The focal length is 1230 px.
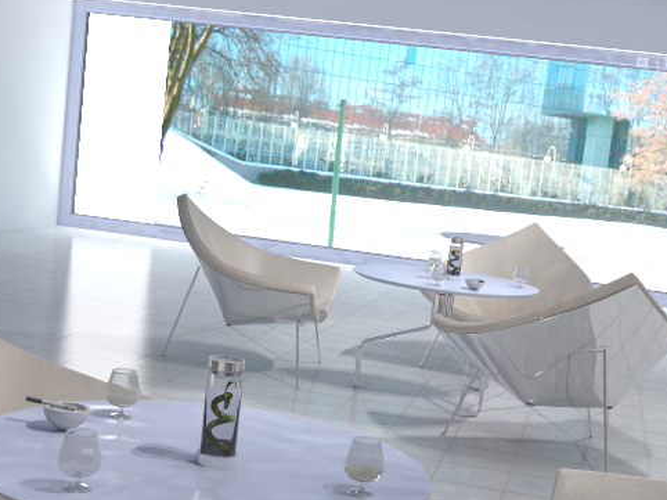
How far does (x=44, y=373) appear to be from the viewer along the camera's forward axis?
2.95 meters

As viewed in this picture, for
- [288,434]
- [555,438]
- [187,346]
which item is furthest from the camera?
[187,346]

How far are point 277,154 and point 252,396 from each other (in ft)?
24.3

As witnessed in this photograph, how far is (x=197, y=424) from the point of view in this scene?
7.78ft

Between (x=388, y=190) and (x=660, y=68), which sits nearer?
(x=660, y=68)

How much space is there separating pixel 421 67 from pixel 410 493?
10.2m

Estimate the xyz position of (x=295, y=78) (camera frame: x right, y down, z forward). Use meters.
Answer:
(-0.37, -1.68, 12.23)

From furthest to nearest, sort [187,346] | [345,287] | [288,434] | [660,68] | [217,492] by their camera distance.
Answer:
[660,68], [345,287], [187,346], [288,434], [217,492]

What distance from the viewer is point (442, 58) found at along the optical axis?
11901 mm

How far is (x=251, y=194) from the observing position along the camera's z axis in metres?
12.4

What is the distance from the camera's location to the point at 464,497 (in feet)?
12.9

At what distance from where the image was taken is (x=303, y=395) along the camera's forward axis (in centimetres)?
520

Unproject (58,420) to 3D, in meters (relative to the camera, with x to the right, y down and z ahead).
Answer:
(-0.49, 0.31, 2.19)

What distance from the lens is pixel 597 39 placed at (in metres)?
9.84

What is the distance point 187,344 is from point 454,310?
52.5 inches

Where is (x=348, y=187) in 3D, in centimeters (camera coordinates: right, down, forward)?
(15, -61, 1219)

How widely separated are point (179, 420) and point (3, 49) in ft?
26.2

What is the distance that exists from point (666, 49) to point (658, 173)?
2.04 meters

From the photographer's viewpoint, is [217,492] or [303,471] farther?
[303,471]

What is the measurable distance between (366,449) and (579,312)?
2361 mm

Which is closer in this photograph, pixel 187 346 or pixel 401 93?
pixel 187 346

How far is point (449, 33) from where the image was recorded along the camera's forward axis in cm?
1021

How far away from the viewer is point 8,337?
575 centimetres
